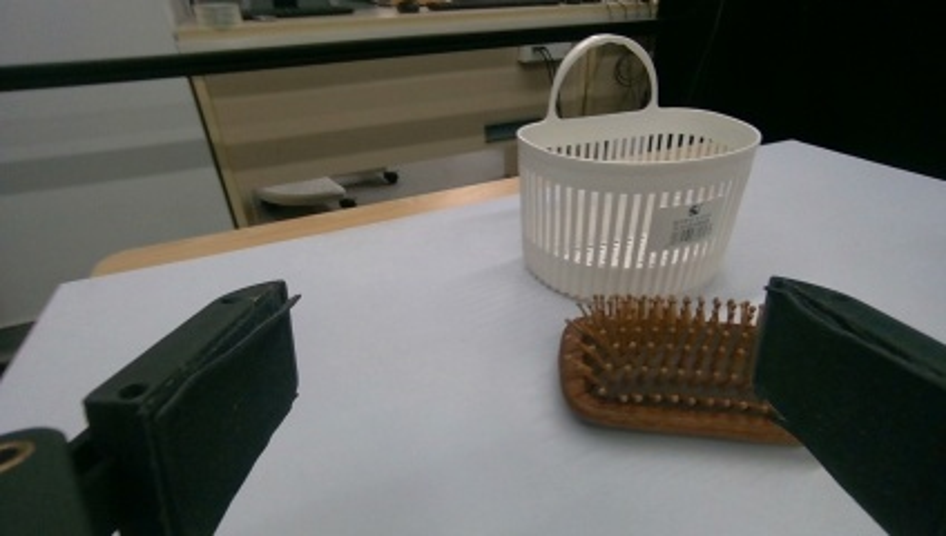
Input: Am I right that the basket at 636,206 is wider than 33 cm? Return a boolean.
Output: false
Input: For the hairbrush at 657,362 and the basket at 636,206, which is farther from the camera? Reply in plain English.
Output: The basket is the more distant one.
